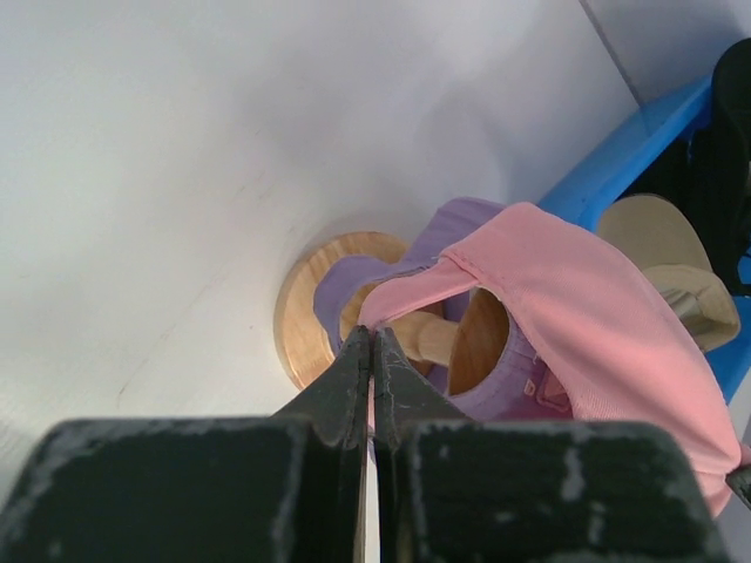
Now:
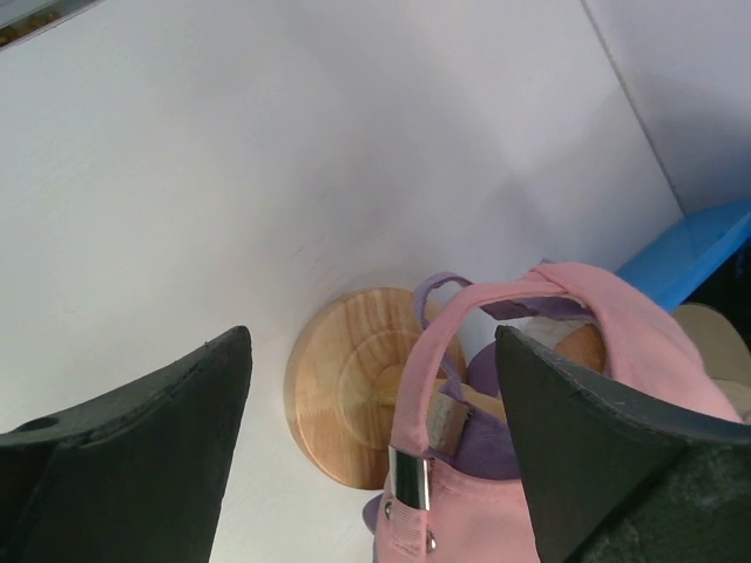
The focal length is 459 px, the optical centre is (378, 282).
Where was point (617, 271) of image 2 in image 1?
[572, 171]
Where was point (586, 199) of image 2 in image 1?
[535, 102]
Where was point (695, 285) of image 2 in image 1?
[634, 176]
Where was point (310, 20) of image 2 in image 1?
out of view
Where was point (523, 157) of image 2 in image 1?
[465, 66]
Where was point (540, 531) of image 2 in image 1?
on the gripper
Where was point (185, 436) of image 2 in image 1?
on the gripper
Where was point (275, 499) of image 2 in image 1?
hidden
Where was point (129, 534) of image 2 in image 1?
on the gripper
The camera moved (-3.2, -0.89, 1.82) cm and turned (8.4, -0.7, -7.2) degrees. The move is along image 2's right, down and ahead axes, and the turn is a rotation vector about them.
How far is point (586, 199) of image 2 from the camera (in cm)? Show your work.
Same point in image 1: (535, 102)
Lens distortion: small
With the camera's turn undone = (535, 102) rotated by (-8.4, 0.7, 7.2) degrees = (551, 195)
Parallax in x = 551 - 586 = -35 px
Pixels from centre = 551 - 378 = 173 px
Depth = (focal length * move right - pixels from centre * move ahead) / parallax = (459 * (-3.2) - 173 * 1.82) / (-35) = (-1468.8 - 314.86) / (-35) = -1783.66 / (-35) = 51.0 cm
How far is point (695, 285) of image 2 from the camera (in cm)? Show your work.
Same point in image 1: (634, 176)
Lens distortion: small
With the camera's turn undone = (634, 176) rotated by (-8.4, 0.7, 7.2) degrees = (644, 277)
Parallax in x = 644 - 695 = -51 px
Pixels from centre = 644 - 378 = 266 px
Depth = (focal length * move right - pixels from centre * move ahead) / parallax = (459 * (-3.2) - 266 * 1.82) / (-51) = (-1468.8 - 484.12) / (-51) = -1952.92 / (-51) = 38.3 cm
